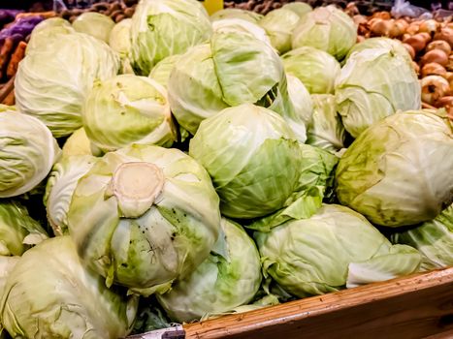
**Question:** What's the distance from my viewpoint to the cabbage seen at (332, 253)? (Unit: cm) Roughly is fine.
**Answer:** Around 94 cm

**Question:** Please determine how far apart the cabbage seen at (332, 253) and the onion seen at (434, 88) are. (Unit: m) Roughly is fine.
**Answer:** Around 0.76 m

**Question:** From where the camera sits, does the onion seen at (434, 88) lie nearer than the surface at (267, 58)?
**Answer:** No

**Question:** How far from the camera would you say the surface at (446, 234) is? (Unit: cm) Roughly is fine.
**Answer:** Around 99 cm

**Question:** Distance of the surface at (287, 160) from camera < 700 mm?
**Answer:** No

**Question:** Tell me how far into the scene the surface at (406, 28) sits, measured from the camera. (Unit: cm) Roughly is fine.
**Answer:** Around 183 cm

